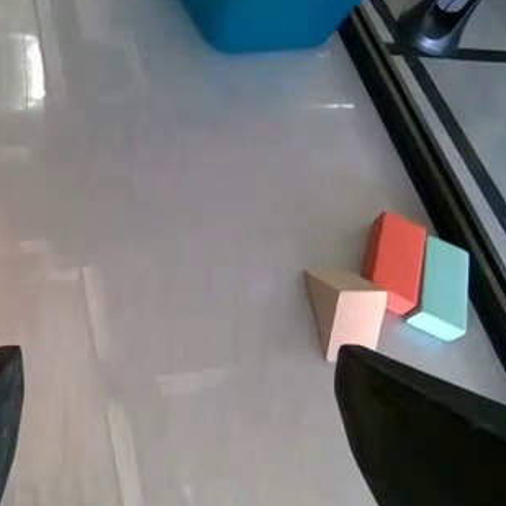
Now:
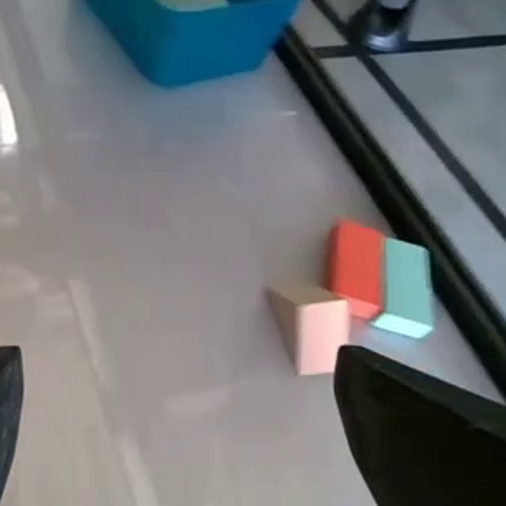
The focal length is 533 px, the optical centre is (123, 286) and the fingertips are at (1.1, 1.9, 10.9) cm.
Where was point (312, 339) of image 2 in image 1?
[347, 327]
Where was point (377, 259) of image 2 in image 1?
[419, 257]
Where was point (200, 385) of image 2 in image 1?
[215, 362]
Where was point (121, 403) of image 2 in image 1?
[123, 371]
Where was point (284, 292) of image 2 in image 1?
[322, 276]
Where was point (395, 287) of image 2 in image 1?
[433, 287]
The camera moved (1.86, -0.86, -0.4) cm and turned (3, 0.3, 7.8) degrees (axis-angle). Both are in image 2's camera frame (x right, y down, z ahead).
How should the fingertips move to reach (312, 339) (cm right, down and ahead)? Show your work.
Match in image 1: (347, 327)
Lens distortion: small
Corrected for the turn = (347, 327) rotated by (-3, -0.3, -7.8) degrees = (350, 324)
Disparity in x = 350 - 312 = 38 px
Pixels from centre = 350 - 123 = 227 px
Depth = (focal length × move right - pixels from centre × move ahead) / disparity = (533 × 1.86 - 227 × (-0.4)) / 38 = (991.38 - (-90.8)) / 38 = 1082.18 / 38 = 28.5 cm
Right of the camera = (x - centre x) × depth / focal length = (312 - 123) × 28.5 / 533 = 10.1 cm
Down from the camera = (y - centre y) × depth / focal length = (339 - 286) × 28.5 / 533 = 2.8 cm
Offset = (right, down, depth) - fingertips = (10.1, 2.8, 28.5) - (1.1, 1.9, 10.9) = (9.0, 0.9, 17.6) cm
Between the fingers? no
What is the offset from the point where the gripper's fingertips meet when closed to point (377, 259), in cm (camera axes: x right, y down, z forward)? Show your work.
Match in image 1: (419, 257)
Lens distortion: small
Corrected for the turn = (419, 257) rotated by (-3, -0.3, -7.8) degrees = (410, 245)
Disparity in x = 410 - 377 = 33 px
Pixels from centre = 410 - 123 = 287 px
Depth = (focal length × move right - pixels from centre × move ahead) / disparity = (533 × 1.86 - 287 × (-0.4)) / 33 = (991.38 - (-114.8)) / 33 = 1106.18 / 33 = 33.5 cm
Right of the camera ≈ 16.2 cm
Down from the camera ≈ -1.7 cm
Offset = (right, down, depth) - fingertips = (16.2, -1.7, 33.5) - (1.1, 1.9, 10.9) = (15.1, -3.6, 22.6) cm
Between the fingers? no
